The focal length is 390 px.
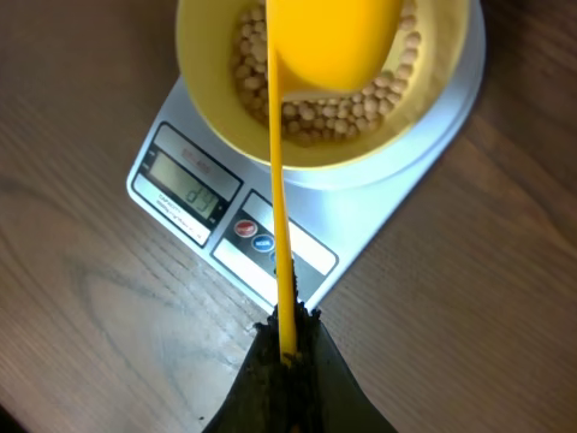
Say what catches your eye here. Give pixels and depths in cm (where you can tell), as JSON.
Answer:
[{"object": "yellow measuring scoop", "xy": [333, 43]}, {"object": "white scale", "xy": [259, 245], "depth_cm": 24.1}, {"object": "pale-yellow bowl", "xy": [214, 72], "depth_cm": 18.5}]

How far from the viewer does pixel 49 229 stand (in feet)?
0.997

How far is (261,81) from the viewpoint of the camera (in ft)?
0.628

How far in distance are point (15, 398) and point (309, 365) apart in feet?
1.263

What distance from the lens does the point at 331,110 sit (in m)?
0.190

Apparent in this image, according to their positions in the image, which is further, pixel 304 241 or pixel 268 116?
pixel 304 241

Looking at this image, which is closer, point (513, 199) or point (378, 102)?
point (378, 102)

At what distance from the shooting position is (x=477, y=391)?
238mm

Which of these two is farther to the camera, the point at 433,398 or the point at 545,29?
the point at 433,398

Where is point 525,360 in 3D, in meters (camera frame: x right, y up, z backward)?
(0.138, -0.084, -0.229)

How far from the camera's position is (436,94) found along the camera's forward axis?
14.6 centimetres

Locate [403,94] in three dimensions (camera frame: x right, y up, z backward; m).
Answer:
(0.054, 0.058, -0.185)

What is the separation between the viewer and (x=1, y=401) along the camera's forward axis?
0.341m

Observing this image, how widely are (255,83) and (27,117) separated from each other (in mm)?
215

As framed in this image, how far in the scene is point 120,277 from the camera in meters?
0.293

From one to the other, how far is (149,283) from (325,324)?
13.2 centimetres

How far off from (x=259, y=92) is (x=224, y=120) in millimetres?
27

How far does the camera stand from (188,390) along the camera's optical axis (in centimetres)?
29.0
